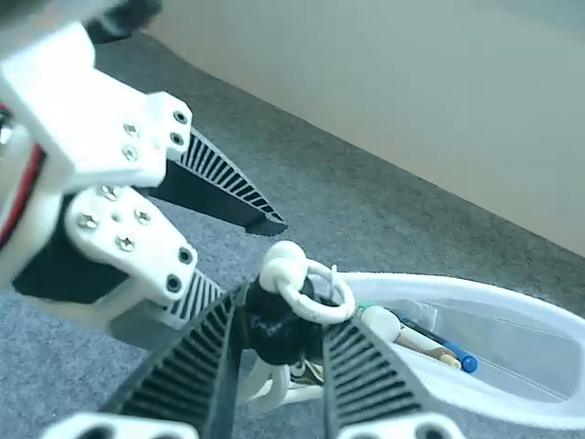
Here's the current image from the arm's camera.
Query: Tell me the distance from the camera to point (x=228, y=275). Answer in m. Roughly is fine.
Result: 0.36
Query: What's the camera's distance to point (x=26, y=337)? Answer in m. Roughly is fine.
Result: 0.28
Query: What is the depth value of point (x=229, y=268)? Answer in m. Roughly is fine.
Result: 0.36
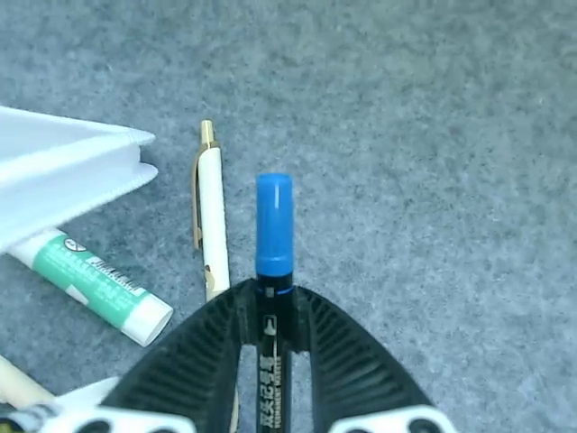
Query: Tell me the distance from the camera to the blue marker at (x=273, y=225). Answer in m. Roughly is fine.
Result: 0.11
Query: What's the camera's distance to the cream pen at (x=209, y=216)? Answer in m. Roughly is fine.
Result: 0.18
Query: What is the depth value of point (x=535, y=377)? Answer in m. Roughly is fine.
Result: 0.18
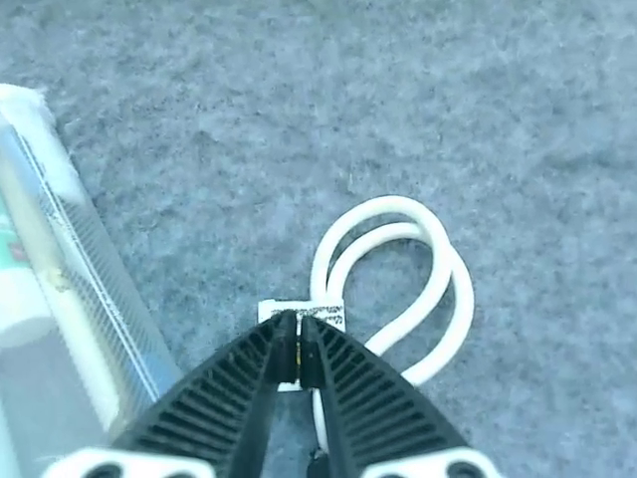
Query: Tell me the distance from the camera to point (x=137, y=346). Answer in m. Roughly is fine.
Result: 0.16
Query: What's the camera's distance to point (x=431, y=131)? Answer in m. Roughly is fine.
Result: 0.17
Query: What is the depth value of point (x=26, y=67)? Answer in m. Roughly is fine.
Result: 0.21
